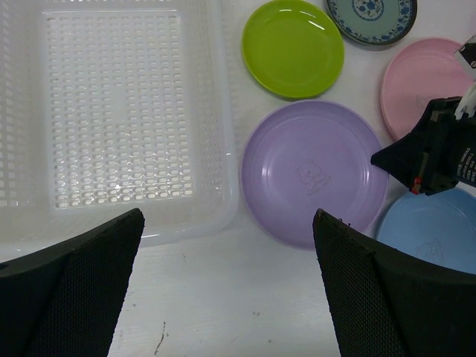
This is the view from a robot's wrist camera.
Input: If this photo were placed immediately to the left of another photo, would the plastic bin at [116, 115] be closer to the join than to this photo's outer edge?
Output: no
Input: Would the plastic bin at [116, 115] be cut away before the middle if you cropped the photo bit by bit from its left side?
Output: yes
